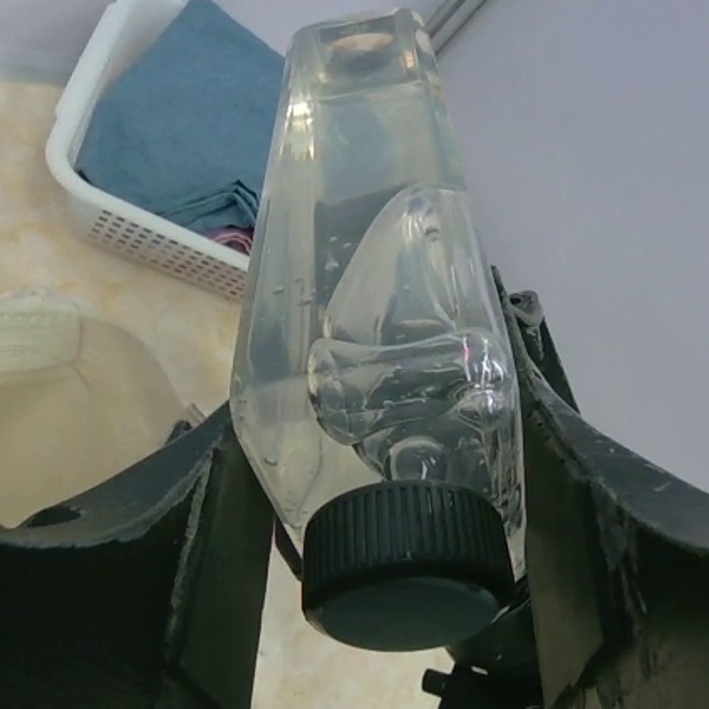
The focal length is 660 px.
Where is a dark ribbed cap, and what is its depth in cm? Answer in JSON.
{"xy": [408, 570], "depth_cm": 9.7}
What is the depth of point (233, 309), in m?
0.609
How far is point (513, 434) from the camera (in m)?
0.113
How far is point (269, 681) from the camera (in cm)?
47.7
